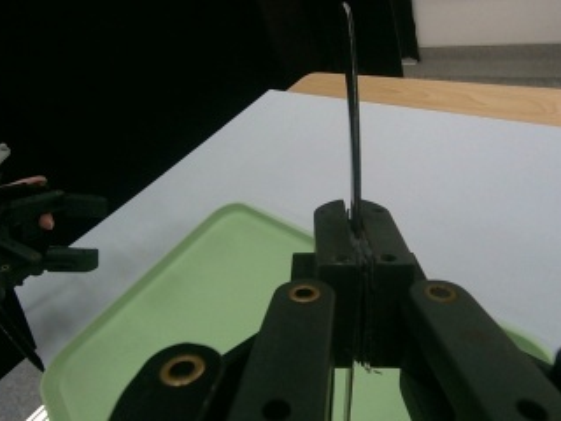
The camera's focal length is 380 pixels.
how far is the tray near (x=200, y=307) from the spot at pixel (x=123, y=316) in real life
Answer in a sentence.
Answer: The distance of the spot at pixel (x=123, y=316) from the tray near (x=200, y=307) is about 9.8 centimeters.
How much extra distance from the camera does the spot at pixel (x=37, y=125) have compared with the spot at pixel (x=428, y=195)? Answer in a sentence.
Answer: Taking the spot at pixel (x=428, y=195) as the reference, the spot at pixel (x=37, y=125) is farther away by 74.5 centimeters.
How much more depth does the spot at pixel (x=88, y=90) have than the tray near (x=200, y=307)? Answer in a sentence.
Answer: Along the optical axis, the spot at pixel (x=88, y=90) is offset behind the tray near (x=200, y=307) by 77.4 centimeters.
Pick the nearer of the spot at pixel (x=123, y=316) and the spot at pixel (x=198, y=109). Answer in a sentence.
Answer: Out of the spot at pixel (x=123, y=316) and the spot at pixel (x=198, y=109), closest to the camera is the spot at pixel (x=123, y=316).
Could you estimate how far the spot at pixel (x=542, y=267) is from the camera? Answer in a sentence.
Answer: The z-distance from the camera to the spot at pixel (x=542, y=267) is 26.8 centimeters.
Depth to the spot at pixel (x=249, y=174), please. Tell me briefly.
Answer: The spot at pixel (x=249, y=174) sits 52.4 centimeters from the camera.
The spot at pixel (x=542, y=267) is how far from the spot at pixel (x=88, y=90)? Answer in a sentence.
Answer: As the crow flies, the spot at pixel (x=88, y=90) to the spot at pixel (x=542, y=267) is 122.9 centimeters.
